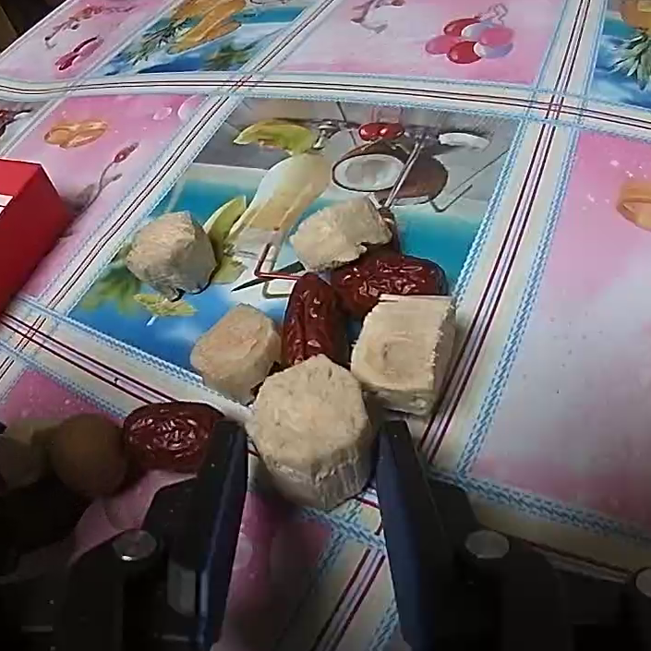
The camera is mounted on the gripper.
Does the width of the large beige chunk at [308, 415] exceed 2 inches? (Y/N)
N.

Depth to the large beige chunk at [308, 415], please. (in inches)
4.4

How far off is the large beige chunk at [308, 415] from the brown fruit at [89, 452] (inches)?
2.3

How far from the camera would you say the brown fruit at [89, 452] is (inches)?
5.1

